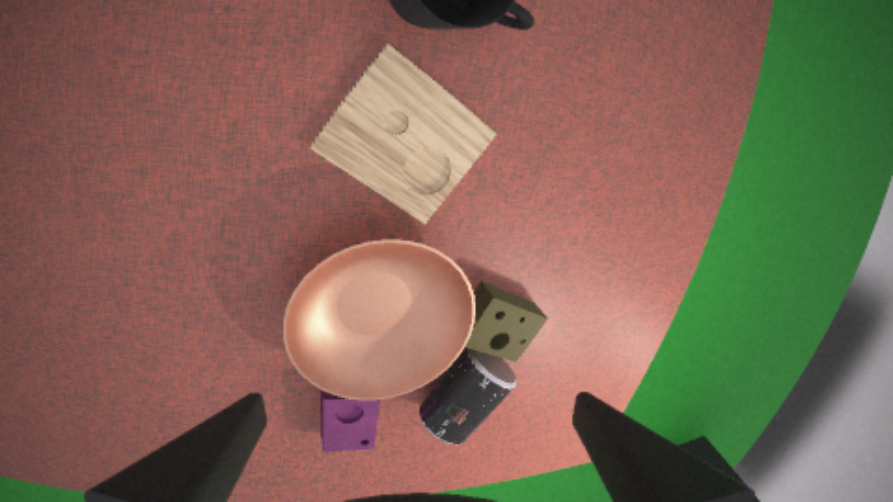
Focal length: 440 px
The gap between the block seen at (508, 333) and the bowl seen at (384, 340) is 0.010 meters.
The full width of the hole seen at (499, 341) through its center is 0.025 meters.
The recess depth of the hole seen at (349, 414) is 0.008 meters.
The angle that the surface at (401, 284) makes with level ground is 2 deg.
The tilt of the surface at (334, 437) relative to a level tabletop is 0 deg.
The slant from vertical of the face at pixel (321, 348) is 50 deg.
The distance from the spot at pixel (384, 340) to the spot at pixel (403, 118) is 0.243 meters.
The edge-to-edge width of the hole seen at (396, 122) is 0.022 meters.
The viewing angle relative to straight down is 33 deg.
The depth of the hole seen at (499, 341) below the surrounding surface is 0.018 meters.
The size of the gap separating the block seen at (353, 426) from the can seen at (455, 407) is 0.052 meters.
